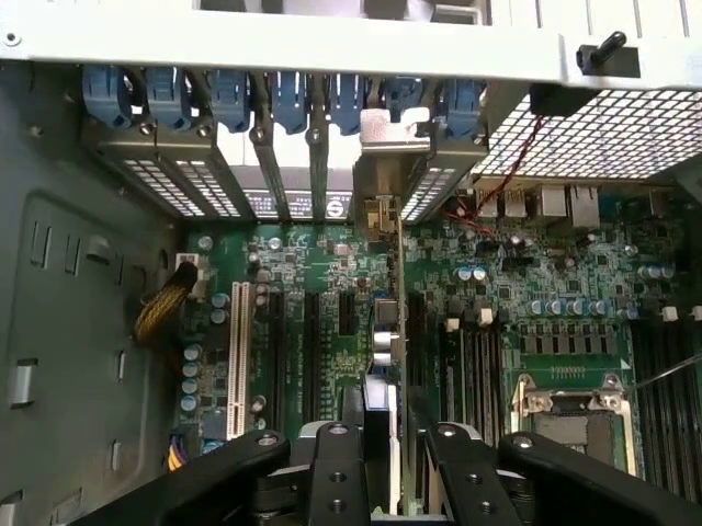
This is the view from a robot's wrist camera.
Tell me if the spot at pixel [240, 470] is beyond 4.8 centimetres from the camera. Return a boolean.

True

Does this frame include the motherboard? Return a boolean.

True

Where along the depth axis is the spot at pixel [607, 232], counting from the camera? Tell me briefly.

About 27.9 centimetres from the camera.

